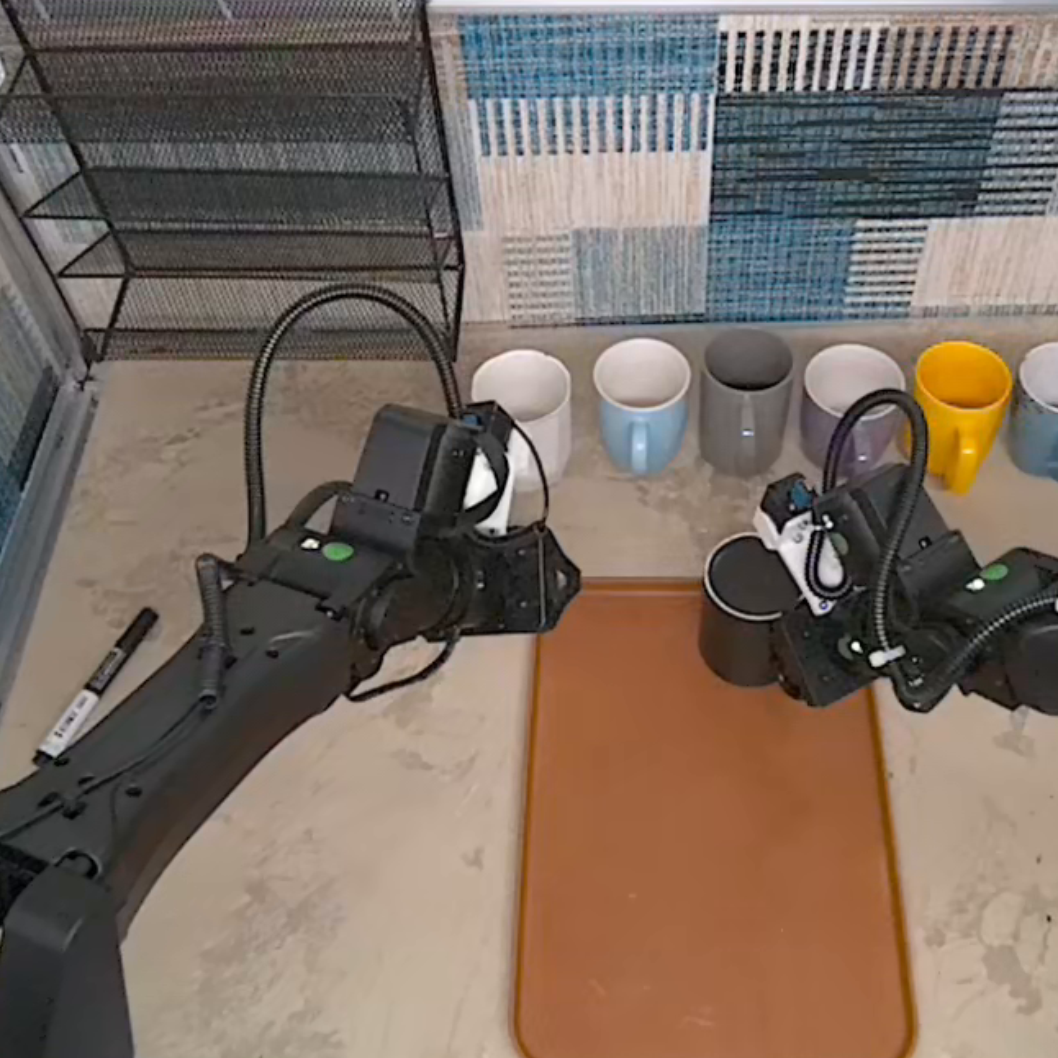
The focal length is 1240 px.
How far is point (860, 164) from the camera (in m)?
1.135
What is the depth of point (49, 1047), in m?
0.427
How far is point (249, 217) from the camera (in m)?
1.167
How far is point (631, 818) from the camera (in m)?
0.915
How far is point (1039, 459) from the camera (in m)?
1.089
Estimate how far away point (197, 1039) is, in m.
0.825
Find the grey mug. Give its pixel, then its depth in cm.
(747, 372), 105.5 cm
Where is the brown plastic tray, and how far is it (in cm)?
(678, 922), 86.8 cm
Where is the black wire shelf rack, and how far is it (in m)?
(148, 120), 1.068 m
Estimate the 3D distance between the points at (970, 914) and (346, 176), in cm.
80.4
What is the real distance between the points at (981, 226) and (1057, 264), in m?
0.101
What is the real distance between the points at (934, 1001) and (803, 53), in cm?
73.9
